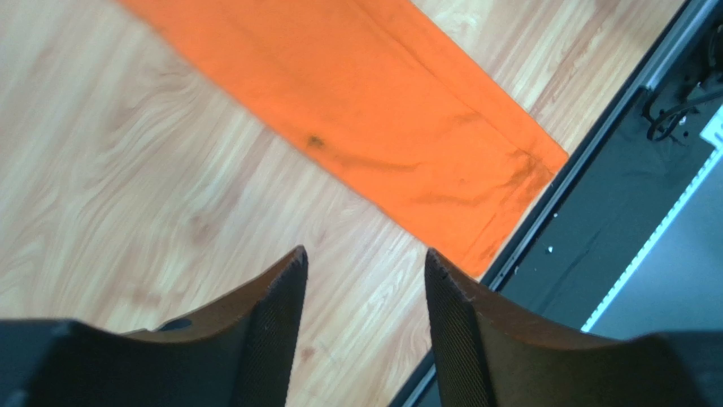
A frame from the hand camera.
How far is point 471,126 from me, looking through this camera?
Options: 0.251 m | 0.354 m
0.354 m
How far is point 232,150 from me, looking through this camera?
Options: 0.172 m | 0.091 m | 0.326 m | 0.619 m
0.326 m
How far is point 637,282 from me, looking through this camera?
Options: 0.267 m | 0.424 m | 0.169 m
0.424 m
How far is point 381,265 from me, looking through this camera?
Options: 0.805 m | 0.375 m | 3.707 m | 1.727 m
0.375 m
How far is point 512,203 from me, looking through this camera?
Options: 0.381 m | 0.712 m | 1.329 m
0.381 m
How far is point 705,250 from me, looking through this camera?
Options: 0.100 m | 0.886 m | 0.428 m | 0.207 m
0.428 m
